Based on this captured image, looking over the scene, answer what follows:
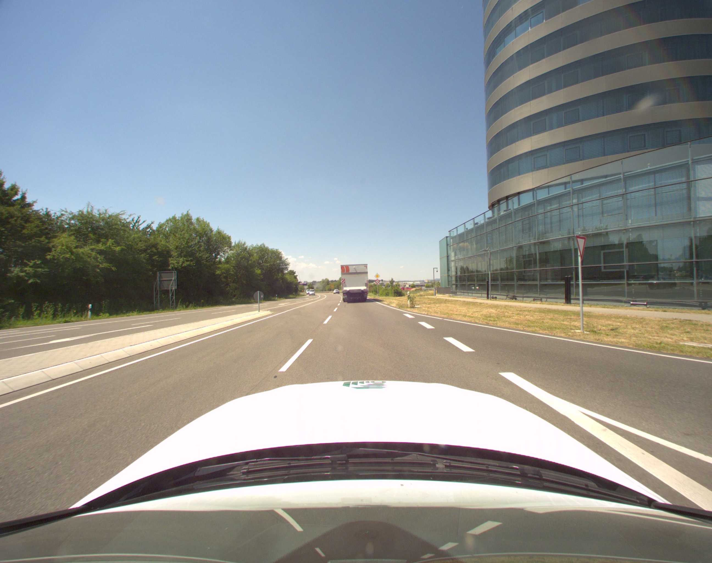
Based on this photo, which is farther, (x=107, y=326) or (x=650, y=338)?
(x=107, y=326)

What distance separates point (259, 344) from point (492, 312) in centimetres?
1074

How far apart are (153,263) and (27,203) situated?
9.82 m

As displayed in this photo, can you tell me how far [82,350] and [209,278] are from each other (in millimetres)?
39106

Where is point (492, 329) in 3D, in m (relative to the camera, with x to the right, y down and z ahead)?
(4.12, 1.53, 8.34)

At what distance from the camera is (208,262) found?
37.5 meters

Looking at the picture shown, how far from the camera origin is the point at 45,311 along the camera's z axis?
1857 cm

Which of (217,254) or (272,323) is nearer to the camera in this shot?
(272,323)

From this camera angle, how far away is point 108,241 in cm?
2298

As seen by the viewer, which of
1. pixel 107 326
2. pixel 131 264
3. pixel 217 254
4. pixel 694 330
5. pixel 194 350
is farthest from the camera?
pixel 217 254

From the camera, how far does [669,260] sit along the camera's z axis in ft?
49.5

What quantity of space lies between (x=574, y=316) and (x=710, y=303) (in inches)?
437

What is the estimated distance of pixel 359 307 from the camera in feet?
60.8

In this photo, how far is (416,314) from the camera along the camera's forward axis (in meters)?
12.9

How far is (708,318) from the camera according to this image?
10.5 meters

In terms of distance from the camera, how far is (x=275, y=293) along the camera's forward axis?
64.5 metres

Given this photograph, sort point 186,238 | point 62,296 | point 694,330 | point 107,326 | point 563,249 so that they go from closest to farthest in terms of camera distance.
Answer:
point 694,330 → point 107,326 → point 563,249 → point 62,296 → point 186,238

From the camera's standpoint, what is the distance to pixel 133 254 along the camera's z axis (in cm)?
2794

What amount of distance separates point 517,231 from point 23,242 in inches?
1519

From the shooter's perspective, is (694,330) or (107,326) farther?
(107,326)

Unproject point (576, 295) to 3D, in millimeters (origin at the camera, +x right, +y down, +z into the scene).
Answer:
(15202, 1069, 18775)

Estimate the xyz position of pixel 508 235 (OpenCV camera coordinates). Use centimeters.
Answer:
(1385, -413, 2506)

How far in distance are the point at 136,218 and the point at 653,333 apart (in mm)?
49993
